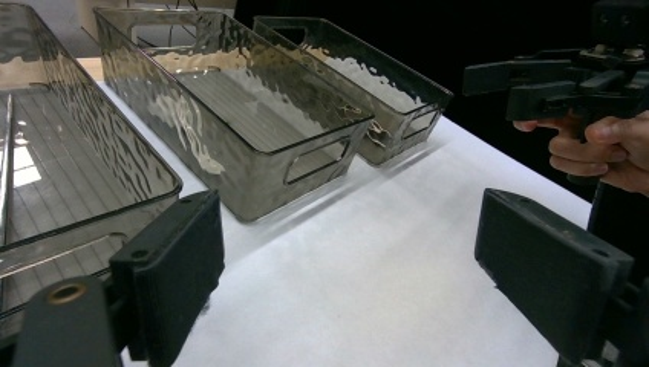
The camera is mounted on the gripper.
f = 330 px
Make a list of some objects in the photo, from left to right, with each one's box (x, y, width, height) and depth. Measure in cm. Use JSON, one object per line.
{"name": "clear gray plastic bin", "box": [0, 3, 182, 333], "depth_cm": 25.4}
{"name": "clear gray plastic bin", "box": [95, 8, 277, 214], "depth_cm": 38.6}
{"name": "clear gray plastic bin", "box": [253, 15, 200, 150], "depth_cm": 50.1}

